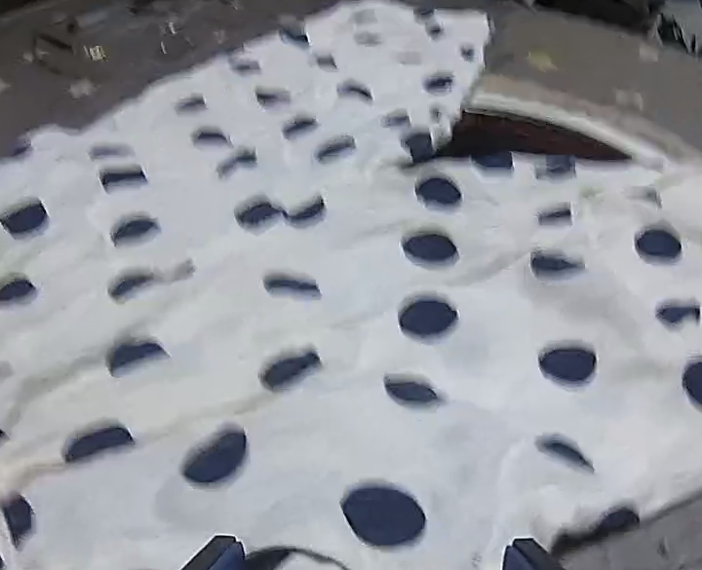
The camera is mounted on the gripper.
Distance of the spot at pixel <259, 152> from the lens in millimetres? Digits only.
336
Distance of the spot at pixel <667, 74> from the lens in millimetres? Digits only.
470
Distance of the spot at pixel <373, 253> from the lens in millimetres? Digits only.
267
Distance of the spot at pixel <620, 6> from the lens in millimetres? Digits only.
1433
Distance of the spot at pixel <634, 344> from the lens in millimetres? Digits only.
224
Distance of the spot at pixel <81, 363> from the lens in millimetres? Digits only.
214
what depth is the spot at pixel <4, 361> at
Give it in millimetres. Digits only.
214
